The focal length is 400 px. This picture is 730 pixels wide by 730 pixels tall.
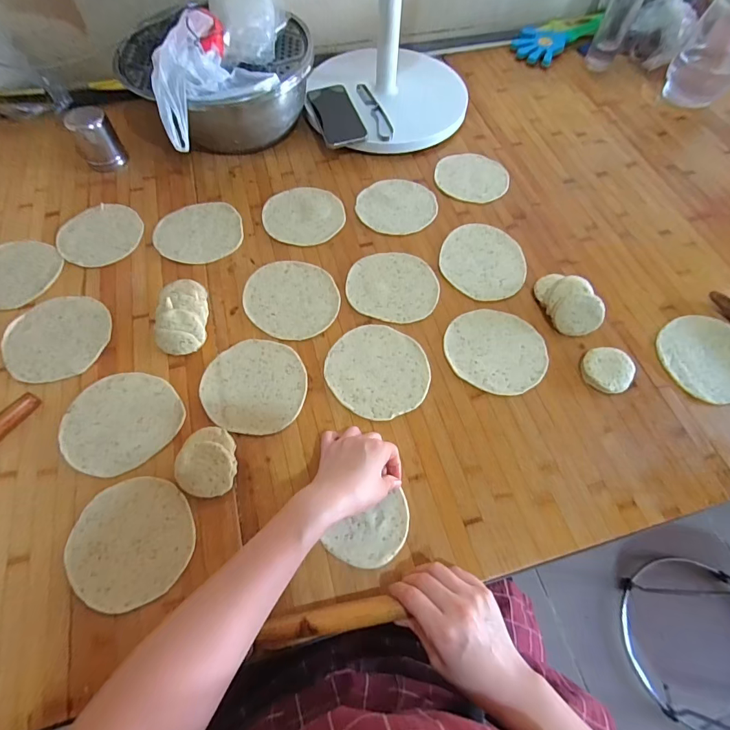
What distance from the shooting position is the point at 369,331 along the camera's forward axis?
55.9 centimetres

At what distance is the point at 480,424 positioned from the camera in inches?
19.81

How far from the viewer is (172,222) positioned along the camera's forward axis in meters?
0.65

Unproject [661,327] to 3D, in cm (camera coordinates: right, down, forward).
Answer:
(42.5, -5.4, 57.4)

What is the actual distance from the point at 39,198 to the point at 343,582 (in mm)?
782

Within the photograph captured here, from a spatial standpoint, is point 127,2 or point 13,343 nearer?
point 13,343

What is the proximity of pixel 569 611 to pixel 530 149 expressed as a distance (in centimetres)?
104.6

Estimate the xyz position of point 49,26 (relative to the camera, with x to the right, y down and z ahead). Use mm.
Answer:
(-572, -615, 728)

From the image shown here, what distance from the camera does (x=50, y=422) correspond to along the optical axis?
495mm

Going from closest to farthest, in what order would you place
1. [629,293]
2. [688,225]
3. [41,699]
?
[41,699] < [629,293] < [688,225]

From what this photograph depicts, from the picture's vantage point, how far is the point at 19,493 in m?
0.46

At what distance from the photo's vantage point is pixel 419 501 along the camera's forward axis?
1.512ft

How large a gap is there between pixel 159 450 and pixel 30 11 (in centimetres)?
83.3

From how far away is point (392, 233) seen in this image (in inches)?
25.58

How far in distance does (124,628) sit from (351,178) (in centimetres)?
70.3

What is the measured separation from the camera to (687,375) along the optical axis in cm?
53.8

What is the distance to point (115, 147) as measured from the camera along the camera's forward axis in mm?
703

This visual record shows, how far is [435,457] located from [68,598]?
41.7 centimetres

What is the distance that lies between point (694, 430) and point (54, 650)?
0.75m

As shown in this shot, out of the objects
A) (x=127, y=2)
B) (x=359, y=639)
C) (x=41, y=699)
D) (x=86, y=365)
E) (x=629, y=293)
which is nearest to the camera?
(x=41, y=699)

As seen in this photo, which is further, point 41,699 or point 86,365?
point 86,365

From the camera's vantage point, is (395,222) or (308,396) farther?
(395,222)

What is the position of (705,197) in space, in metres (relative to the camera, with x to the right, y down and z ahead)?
(0.594, -0.293, 0.701)
